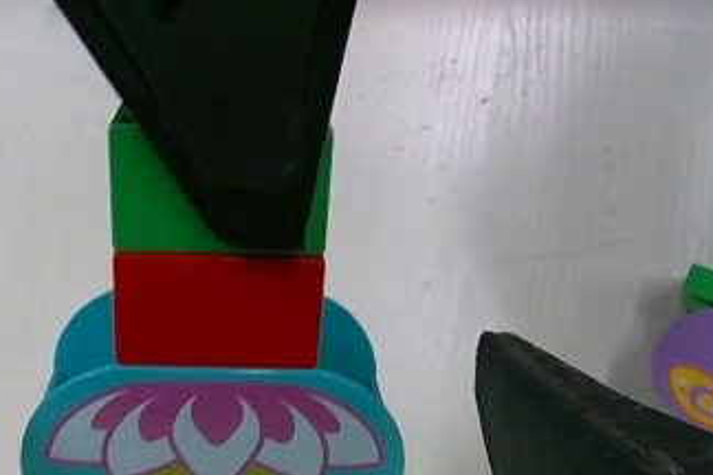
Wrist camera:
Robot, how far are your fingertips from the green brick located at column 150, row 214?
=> About 38 millimetres.
